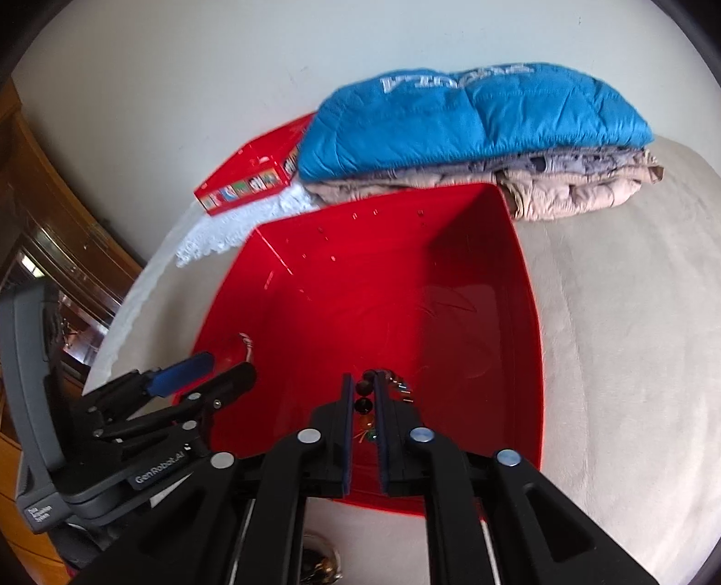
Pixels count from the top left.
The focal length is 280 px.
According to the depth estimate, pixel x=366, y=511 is 5.8in from the camera.
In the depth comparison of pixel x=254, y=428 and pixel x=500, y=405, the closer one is pixel x=500, y=405.
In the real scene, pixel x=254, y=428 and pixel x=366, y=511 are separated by 4.8in, point to point.
